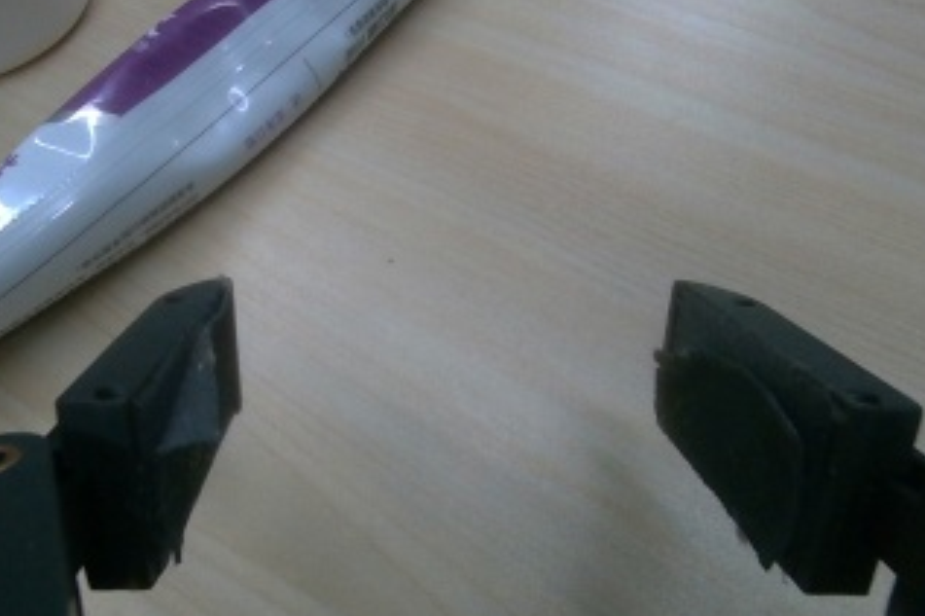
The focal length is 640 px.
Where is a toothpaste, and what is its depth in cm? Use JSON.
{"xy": [182, 109], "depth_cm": 14.1}
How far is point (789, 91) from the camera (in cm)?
16.1
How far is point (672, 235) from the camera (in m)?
0.14
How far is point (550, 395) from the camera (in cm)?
12.8
